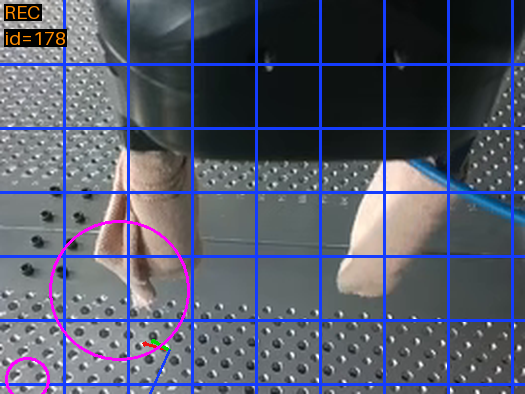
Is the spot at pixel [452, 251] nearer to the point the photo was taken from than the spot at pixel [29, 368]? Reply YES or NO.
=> NO
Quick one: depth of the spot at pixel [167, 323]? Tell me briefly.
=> It's roughly 0.488 meters from the lens.
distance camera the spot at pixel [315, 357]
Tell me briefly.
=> It's 0.473 meters away.
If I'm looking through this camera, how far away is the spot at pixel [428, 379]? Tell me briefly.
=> Approximately 0.465 meters.
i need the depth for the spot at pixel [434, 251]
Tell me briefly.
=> Its depth is about 0.545 meters.
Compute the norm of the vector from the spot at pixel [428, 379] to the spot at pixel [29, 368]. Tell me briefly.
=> About 0.308 meters.
